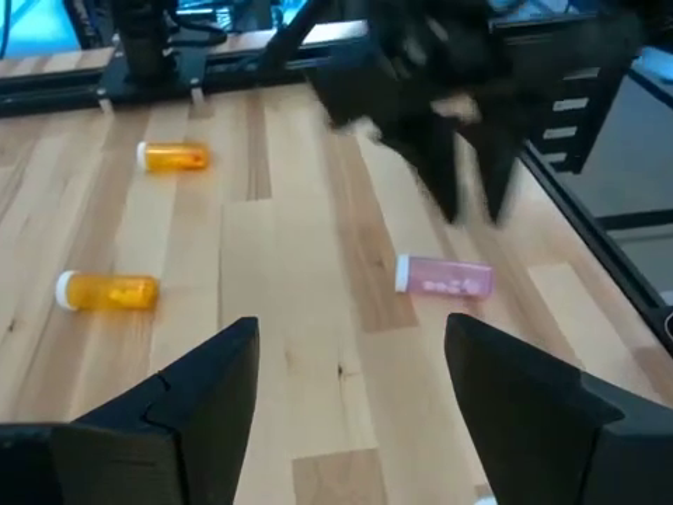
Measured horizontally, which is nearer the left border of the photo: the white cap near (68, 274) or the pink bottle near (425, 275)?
The white cap

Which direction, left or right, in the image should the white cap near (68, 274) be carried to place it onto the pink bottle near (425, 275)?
Right

